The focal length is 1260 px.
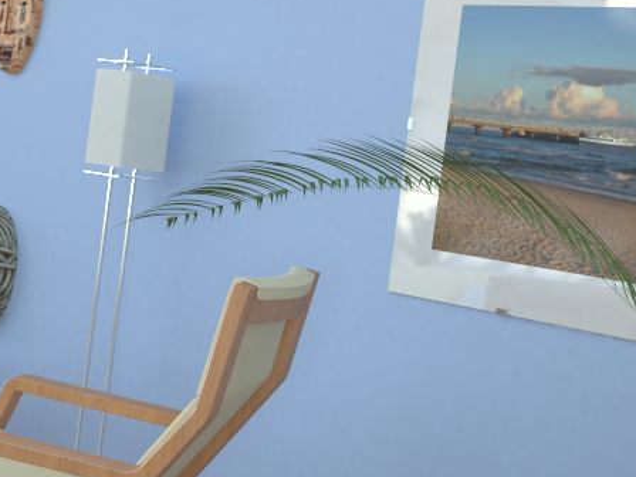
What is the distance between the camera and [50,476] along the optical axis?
10.4ft

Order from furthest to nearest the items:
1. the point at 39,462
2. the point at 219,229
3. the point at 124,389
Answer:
the point at 124,389 > the point at 219,229 > the point at 39,462

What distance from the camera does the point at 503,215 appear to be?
10.7 ft

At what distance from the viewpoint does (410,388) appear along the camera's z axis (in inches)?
135

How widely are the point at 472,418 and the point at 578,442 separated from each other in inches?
12.8

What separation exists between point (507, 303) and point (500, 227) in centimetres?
20

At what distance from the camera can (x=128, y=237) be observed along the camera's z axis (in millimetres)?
4108

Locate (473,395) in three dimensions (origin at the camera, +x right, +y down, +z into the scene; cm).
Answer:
(41, 41, 330)

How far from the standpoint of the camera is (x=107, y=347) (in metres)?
4.33

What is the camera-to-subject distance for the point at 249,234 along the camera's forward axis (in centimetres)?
390

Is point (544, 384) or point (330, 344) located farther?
point (330, 344)

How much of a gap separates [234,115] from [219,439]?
1192 millimetres

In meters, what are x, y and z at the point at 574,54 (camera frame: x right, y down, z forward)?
(0.65, -0.46, 3.12)

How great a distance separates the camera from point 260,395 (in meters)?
3.14

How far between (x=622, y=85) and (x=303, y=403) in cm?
135

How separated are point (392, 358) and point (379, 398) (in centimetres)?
12

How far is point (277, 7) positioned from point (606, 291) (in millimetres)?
1442

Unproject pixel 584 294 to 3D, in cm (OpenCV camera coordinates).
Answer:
(66, 14, 307)

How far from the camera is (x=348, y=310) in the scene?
3.61 m

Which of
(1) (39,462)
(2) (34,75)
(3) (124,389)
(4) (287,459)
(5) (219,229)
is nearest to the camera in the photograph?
(1) (39,462)

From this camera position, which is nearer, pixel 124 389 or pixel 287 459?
pixel 287 459

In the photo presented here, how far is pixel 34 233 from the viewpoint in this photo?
4645 millimetres

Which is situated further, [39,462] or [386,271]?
[386,271]
